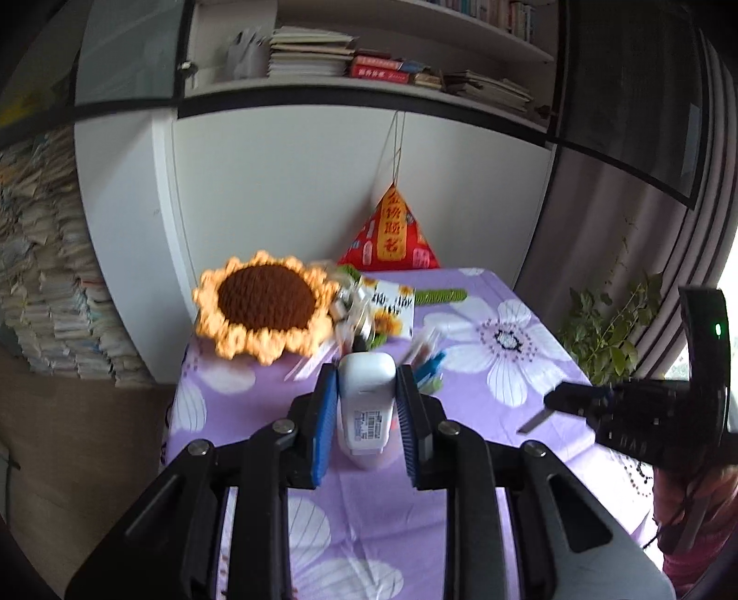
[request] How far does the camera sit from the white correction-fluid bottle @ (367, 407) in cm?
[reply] 12.4
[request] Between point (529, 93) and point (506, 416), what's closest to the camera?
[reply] point (506, 416)
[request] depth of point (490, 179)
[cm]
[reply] 70.4
